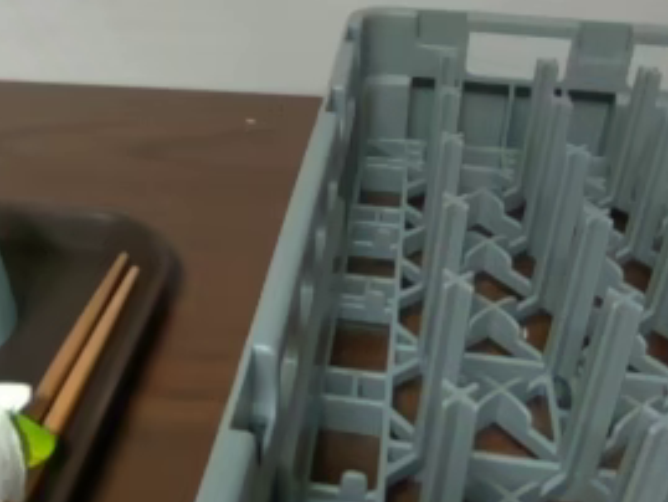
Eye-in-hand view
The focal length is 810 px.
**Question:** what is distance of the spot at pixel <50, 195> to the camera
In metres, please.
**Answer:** 0.470 metres

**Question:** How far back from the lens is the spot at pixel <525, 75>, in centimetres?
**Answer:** 49.4 centimetres

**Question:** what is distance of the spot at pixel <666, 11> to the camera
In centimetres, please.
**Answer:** 56.4 centimetres

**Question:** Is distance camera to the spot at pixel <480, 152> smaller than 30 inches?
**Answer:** Yes

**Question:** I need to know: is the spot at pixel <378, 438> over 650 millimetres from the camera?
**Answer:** No

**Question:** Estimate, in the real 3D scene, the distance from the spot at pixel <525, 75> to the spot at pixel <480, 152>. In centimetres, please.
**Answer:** 5.4 centimetres

